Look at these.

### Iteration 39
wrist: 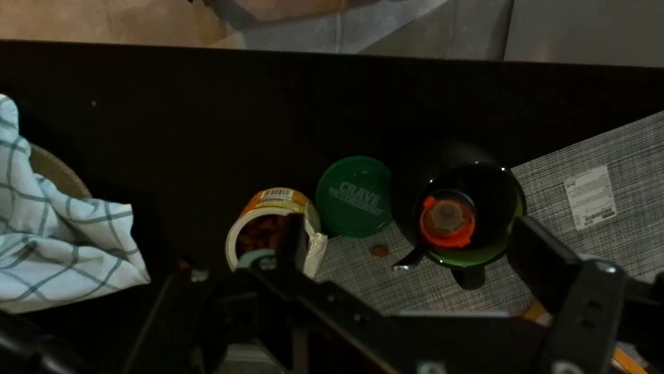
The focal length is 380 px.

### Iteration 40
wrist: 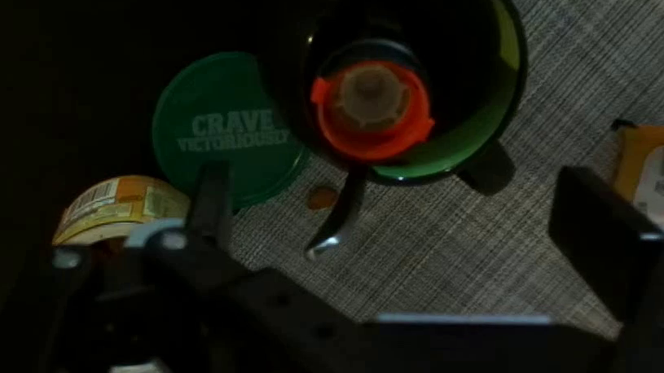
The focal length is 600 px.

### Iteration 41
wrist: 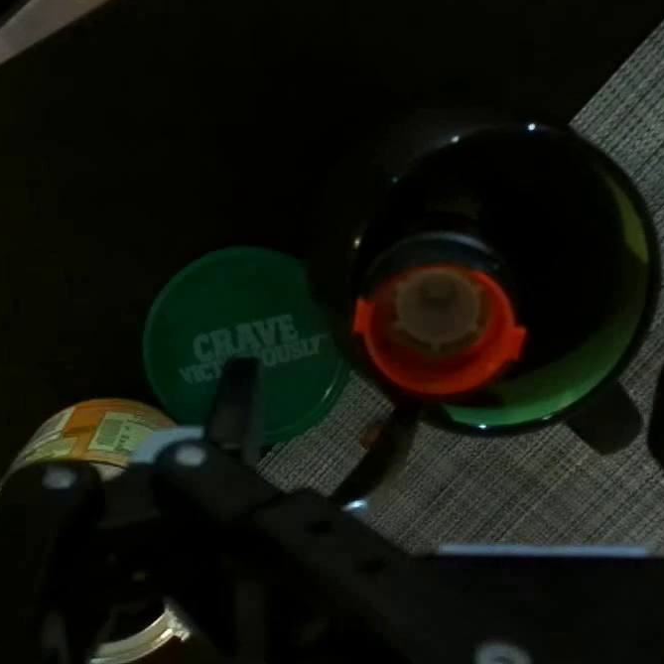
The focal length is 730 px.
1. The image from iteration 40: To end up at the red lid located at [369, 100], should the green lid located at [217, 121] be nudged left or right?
right
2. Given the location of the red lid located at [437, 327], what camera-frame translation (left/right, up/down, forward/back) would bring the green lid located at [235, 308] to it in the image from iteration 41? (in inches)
right: 2.7 inches, down: 0.2 inches, back: 4.7 inches
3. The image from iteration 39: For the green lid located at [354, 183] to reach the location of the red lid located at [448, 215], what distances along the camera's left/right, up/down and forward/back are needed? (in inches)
right: 2.5 inches, down: 1.0 inches, back: 4.7 inches
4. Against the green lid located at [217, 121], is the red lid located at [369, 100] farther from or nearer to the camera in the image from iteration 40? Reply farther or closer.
closer
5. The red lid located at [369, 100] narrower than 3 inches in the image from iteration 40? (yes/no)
yes
